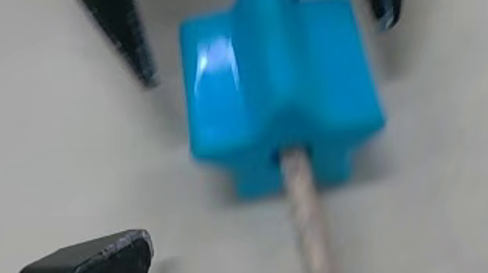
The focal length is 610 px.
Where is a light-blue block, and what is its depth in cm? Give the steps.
Location: (277, 76)
Endpoints: (186, 92), (367, 63)
Apparent size = sqrt((367 - 186)**2 + (92 - 63)**2) = 183 px
Actual size ~ 3.3 cm
Distance = focal length * actual size / apparent size = 610 * 3.3 / 183 = 11.0 cm
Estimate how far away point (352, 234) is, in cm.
11.4
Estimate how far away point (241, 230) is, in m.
0.117
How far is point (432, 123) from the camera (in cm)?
12.3
